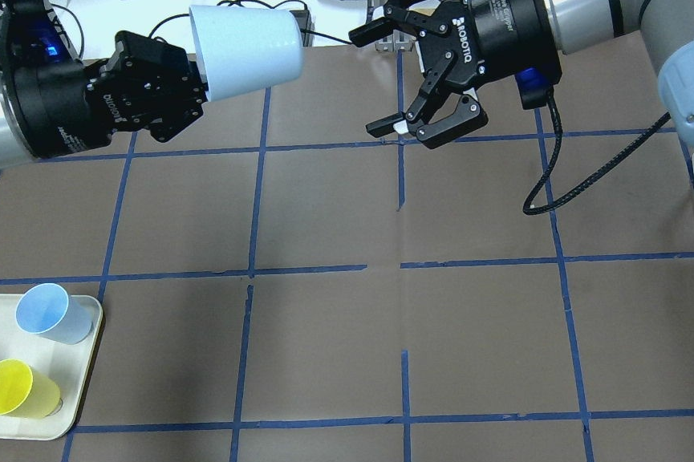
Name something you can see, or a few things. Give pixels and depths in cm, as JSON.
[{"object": "cream plastic tray", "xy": [67, 366], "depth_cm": 84.1}, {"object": "yellow plastic cup", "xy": [7, 387], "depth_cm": 79.6}]
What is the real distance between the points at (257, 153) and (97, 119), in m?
0.534
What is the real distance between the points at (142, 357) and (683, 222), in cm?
86.3
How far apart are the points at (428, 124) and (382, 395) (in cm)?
44.5
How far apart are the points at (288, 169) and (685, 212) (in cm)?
66.1
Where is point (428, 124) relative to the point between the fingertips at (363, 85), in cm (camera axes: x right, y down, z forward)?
5.8, 4.8, -4.2
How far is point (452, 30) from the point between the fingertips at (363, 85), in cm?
9.6
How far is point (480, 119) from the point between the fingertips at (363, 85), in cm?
11.9
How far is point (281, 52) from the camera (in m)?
0.472
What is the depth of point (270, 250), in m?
0.908
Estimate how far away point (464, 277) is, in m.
0.869
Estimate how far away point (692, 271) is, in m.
0.858
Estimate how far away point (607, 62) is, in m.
1.026
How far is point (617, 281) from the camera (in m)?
0.855
